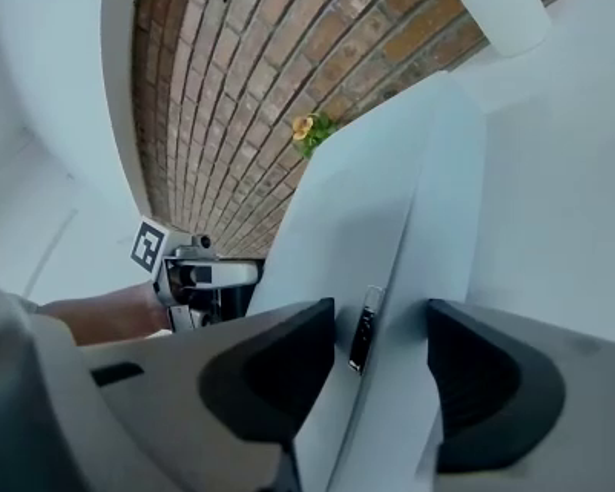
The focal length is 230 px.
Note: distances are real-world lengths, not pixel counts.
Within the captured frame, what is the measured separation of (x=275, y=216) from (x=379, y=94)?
77.7 cm

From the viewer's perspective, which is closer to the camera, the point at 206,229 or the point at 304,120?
the point at 304,120

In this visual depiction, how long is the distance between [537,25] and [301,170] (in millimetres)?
695

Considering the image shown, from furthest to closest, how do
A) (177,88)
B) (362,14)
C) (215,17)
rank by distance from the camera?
(177,88)
(215,17)
(362,14)

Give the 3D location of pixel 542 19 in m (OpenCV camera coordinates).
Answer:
(0.269, -0.272, 0.098)

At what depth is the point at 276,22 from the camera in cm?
34.9

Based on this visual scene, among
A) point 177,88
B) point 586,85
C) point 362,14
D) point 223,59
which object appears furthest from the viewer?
point 177,88

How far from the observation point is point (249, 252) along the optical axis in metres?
1.755

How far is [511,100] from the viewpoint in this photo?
0.500ft

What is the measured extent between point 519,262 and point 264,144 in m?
0.720

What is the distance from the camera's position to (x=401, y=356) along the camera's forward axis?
10.1cm

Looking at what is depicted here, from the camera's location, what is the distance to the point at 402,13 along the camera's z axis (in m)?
0.244

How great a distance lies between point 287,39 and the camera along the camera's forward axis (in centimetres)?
37.4

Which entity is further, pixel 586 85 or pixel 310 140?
pixel 310 140

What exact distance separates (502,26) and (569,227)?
0.285 m

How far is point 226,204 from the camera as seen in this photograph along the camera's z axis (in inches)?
47.04

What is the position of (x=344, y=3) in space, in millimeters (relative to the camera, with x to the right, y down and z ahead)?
(32, -416, 271)

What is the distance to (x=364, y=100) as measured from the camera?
1.415ft

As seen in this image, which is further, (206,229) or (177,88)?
(206,229)

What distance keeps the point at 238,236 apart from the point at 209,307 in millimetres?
1274

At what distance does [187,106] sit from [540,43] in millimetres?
908

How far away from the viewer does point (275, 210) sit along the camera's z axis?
1045 millimetres

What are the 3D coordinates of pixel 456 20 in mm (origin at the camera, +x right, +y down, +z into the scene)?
(220, -366, 212)
